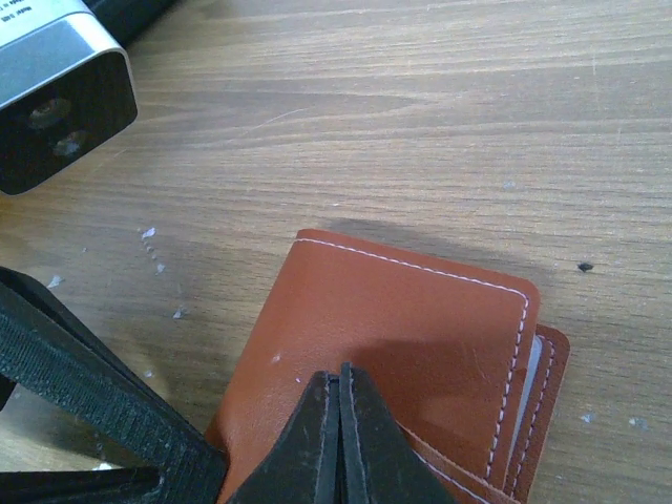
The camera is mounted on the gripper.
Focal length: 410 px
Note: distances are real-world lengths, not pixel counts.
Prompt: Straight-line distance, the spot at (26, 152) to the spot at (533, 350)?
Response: ~130 mm.

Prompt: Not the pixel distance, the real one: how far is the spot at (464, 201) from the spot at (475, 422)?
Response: ~67 mm.

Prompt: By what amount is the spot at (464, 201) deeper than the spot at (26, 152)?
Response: ~37 mm.

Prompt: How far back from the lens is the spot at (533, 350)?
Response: ~104 mm.

